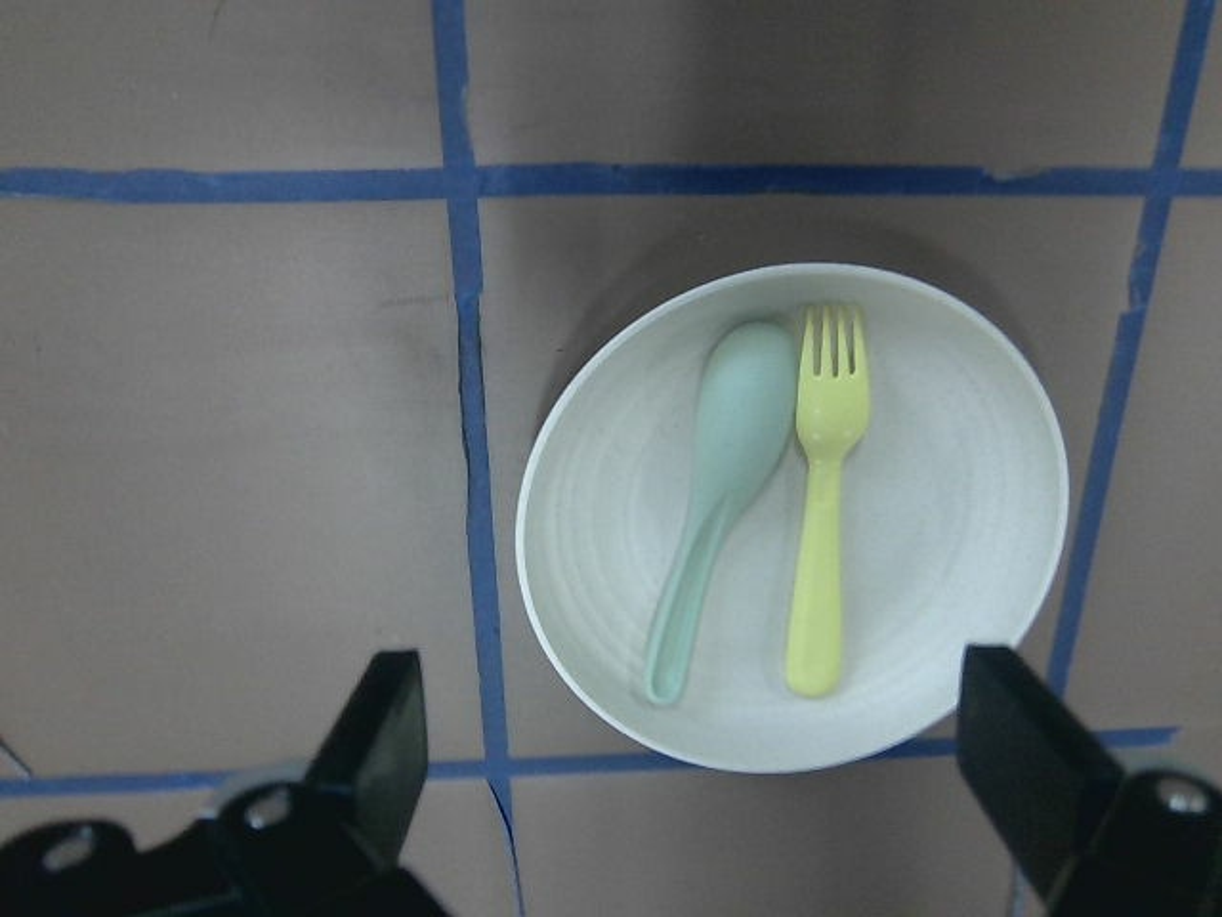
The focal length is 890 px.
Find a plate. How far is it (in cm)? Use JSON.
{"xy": [957, 478], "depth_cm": 34.3}
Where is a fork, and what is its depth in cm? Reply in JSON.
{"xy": [833, 377], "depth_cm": 30.4}
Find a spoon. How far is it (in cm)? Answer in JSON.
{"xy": [749, 383], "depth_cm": 30.4}
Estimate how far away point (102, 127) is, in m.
0.275
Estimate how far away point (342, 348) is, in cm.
30.5
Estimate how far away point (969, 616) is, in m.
0.353
